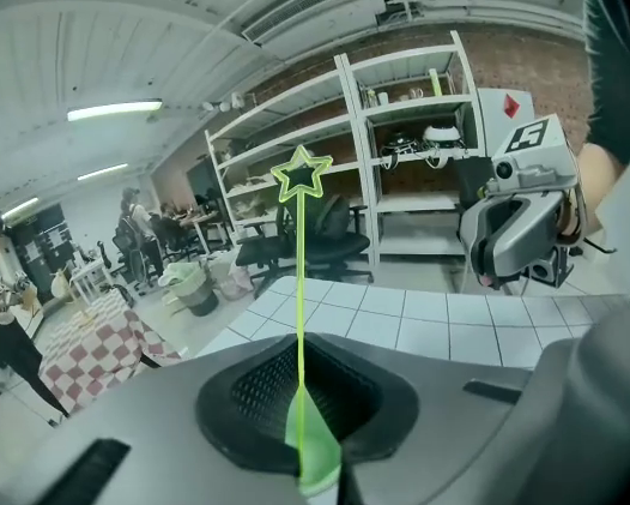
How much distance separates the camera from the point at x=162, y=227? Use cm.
270.3 centimeters.
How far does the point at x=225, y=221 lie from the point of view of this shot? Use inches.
124.3 inches.
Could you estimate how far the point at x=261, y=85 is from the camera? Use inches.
80.5 inches.
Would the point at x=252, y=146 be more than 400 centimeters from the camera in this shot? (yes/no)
No.
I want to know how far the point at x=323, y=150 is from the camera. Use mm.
2189 millimeters.
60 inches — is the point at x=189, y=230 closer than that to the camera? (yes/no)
No.
